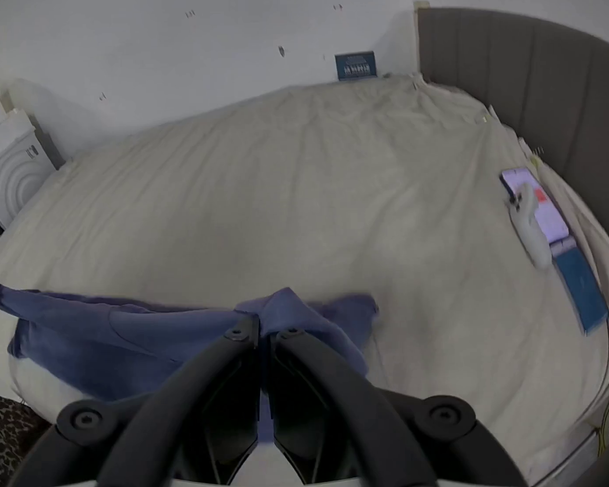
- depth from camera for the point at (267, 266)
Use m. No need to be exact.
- Somewhere near 0.34 m.
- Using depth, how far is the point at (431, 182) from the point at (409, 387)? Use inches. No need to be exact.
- Estimated: 12 in.
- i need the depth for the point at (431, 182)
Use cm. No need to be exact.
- Roughly 39 cm from the viewpoint.
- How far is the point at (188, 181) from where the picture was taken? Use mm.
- The depth is 521 mm.
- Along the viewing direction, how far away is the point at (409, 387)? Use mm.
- Its depth is about 222 mm.
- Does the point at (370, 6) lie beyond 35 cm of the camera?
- Yes.
